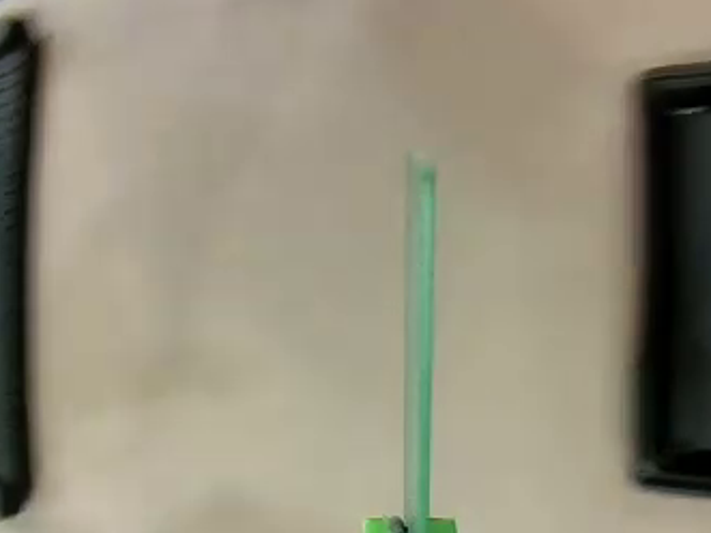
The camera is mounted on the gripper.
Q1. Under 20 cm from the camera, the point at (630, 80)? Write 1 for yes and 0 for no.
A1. 0

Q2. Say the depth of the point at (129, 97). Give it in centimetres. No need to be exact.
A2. Seen from the camera, the point at (129, 97) lies at a depth of 62 cm.

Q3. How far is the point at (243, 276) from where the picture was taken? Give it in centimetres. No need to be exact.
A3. The point at (243, 276) has a depth from the camera of 53 cm.

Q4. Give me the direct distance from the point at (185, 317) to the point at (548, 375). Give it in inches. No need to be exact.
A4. Between the point at (185, 317) and the point at (548, 375), the distance is 11 in.

